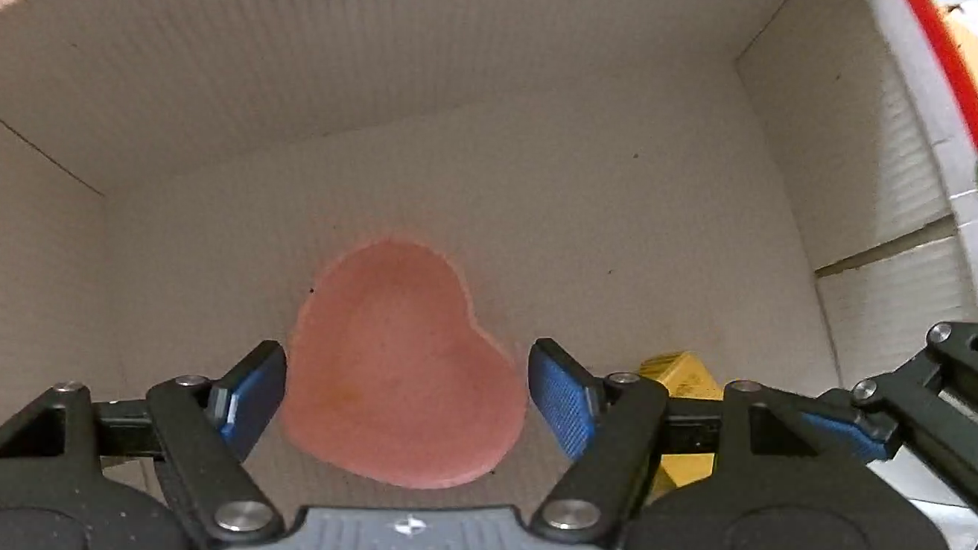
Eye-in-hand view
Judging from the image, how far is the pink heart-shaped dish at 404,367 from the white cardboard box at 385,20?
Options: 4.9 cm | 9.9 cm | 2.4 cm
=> 9.9 cm
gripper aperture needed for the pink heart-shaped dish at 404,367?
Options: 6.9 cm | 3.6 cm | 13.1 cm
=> 6.9 cm
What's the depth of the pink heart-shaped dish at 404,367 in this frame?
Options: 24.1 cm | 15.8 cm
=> 15.8 cm
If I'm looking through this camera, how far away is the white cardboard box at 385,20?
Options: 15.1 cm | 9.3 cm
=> 15.1 cm
